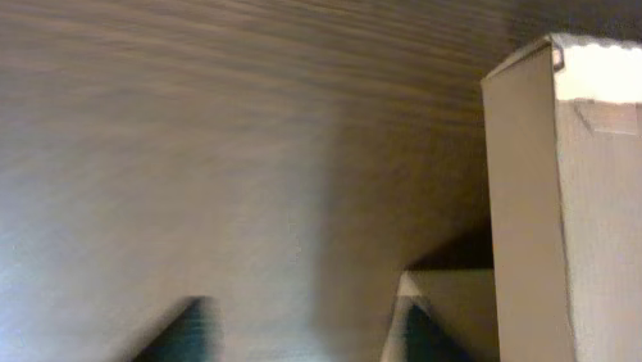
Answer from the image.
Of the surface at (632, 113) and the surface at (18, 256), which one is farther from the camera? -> the surface at (18, 256)
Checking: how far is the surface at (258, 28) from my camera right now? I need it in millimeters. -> ~187 mm
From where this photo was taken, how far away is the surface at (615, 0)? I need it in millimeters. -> ~224 mm
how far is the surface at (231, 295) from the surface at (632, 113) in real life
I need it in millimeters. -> ~212 mm
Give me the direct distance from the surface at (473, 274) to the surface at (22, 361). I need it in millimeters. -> ~262 mm
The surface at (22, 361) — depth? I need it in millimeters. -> ~224 mm
